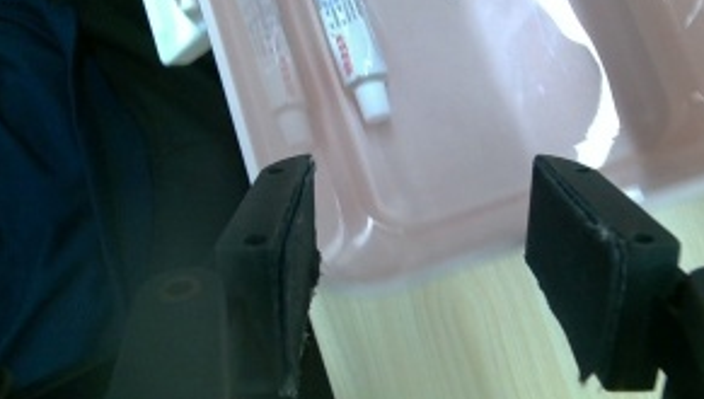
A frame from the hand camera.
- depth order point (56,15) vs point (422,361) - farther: point (56,15)
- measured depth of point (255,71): 6 inches
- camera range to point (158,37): 7 inches
